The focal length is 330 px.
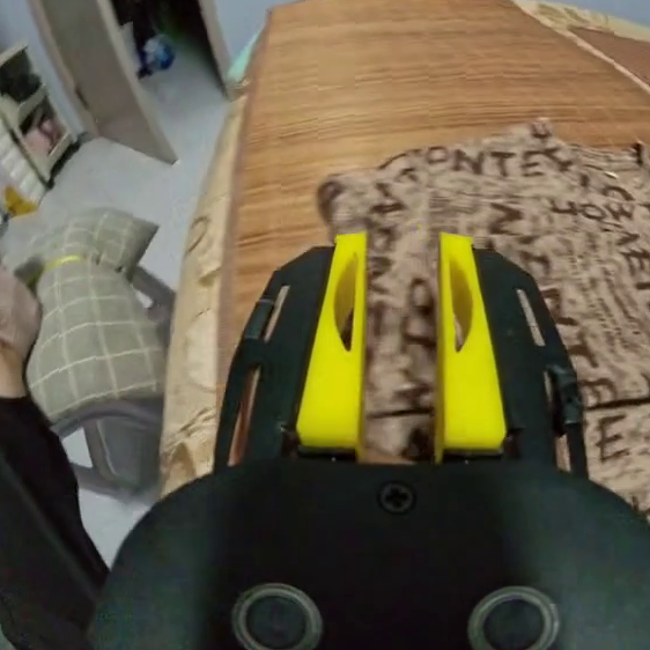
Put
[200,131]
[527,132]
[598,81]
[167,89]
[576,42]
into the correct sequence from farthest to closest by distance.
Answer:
1. [167,89]
2. [200,131]
3. [576,42]
4. [598,81]
5. [527,132]

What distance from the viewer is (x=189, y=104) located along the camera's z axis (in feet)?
5.890

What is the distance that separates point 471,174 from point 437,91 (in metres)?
0.216

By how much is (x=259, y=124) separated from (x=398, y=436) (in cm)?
46.4

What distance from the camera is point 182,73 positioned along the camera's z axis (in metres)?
2.066

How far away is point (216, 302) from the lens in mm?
319

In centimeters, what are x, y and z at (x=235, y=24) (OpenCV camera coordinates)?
(-65.2, -168.2, 137.1)

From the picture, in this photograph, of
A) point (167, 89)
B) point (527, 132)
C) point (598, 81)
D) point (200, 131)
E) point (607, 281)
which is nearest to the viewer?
point (607, 281)

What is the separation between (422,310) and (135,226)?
1.936 feet

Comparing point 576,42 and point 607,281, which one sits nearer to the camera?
point 607,281

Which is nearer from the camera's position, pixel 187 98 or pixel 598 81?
pixel 598 81

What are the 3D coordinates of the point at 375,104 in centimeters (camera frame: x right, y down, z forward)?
(6.6, -33.6, 42.1)

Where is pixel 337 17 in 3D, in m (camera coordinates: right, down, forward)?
(-0.015, -0.830, 0.638)

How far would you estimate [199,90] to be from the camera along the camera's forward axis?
185.9 cm

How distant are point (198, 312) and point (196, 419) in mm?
102

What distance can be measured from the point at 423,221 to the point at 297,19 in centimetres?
87.6

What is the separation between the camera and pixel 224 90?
5.858 feet

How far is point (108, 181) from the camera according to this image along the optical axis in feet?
5.292

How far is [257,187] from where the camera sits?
0.376 m

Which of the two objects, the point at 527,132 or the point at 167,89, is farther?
the point at 167,89

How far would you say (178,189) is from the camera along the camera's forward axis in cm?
144.6

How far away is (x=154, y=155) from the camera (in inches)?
61.67

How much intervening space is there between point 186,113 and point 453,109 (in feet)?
6.597
